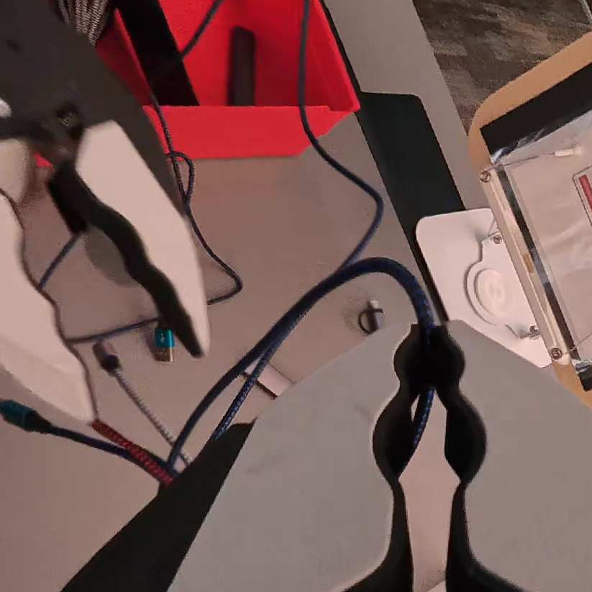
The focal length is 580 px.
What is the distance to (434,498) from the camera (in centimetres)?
56.8

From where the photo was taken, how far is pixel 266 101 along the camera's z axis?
66.0 centimetres

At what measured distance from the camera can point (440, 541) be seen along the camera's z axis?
0.553 meters

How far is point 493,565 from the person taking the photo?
64mm

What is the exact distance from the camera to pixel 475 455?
8.4cm
